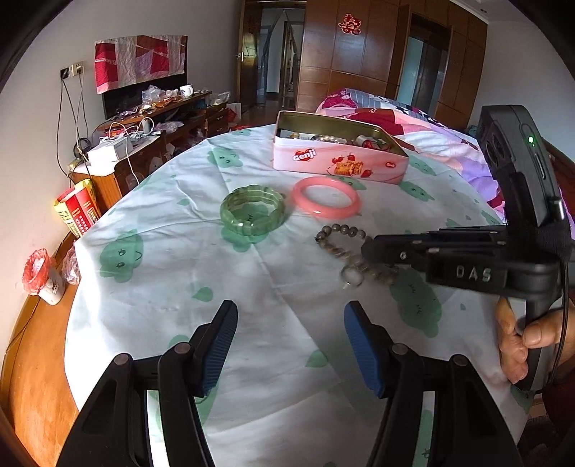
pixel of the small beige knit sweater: small beige knit sweater not found
lens-to-bed near (413,119) distance (mm): 729
lens-to-cluttered sideboard distance (mm): 875
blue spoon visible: no
beads (x, y): (341,239)
